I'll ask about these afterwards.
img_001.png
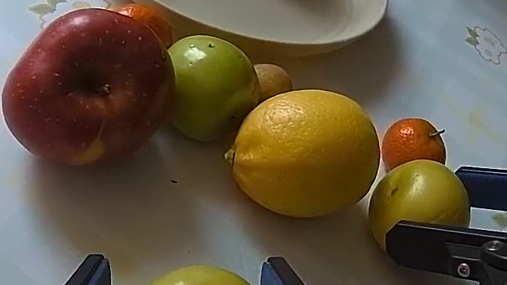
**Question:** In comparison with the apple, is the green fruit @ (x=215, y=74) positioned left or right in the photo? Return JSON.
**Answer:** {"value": "right"}

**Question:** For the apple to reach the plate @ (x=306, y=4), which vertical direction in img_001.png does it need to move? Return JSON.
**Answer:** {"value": "up"}

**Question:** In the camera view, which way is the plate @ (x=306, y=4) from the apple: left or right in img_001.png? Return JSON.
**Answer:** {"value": "right"}

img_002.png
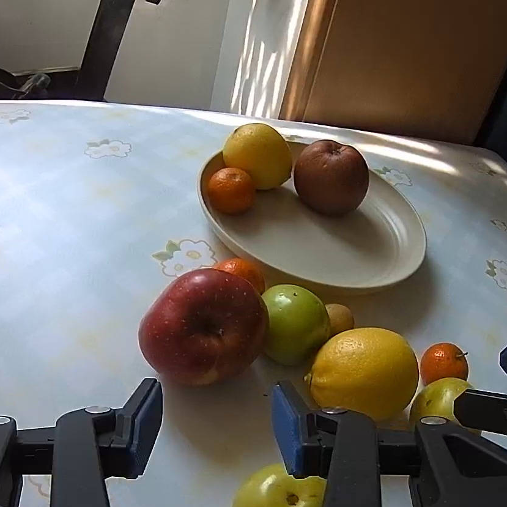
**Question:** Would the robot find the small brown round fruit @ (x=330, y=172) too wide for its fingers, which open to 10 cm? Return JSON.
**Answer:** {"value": false}

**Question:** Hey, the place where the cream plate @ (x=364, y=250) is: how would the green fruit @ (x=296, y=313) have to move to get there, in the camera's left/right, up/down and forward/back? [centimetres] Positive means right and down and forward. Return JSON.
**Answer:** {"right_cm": 7.7, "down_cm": -4.4, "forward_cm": 10.9}

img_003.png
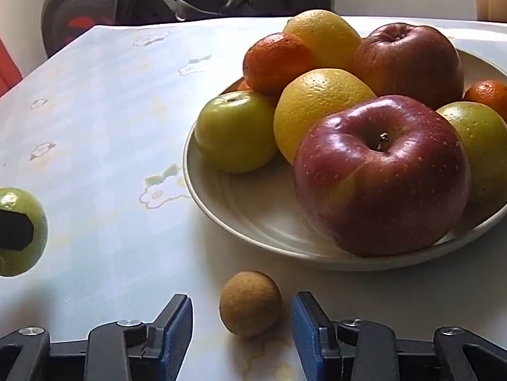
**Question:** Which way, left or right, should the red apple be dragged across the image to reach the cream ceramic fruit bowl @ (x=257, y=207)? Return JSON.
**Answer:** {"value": "left"}

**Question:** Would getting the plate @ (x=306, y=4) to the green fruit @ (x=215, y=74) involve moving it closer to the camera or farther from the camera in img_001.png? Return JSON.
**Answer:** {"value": "closer"}

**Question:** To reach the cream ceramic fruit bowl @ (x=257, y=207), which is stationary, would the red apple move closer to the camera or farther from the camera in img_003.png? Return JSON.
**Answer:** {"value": "farther"}

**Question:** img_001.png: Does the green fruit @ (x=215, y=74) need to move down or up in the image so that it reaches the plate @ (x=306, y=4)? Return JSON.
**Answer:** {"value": "up"}

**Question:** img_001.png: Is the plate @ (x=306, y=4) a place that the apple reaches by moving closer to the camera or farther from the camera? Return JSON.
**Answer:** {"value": "farther"}

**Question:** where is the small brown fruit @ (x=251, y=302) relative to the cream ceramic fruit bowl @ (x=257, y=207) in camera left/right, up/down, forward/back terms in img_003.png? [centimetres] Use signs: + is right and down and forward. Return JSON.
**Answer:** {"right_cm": -0.4, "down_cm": 3.6, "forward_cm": -6.2}

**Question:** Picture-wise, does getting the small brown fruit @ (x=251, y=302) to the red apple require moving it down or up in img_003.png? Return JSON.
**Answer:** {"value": "up"}

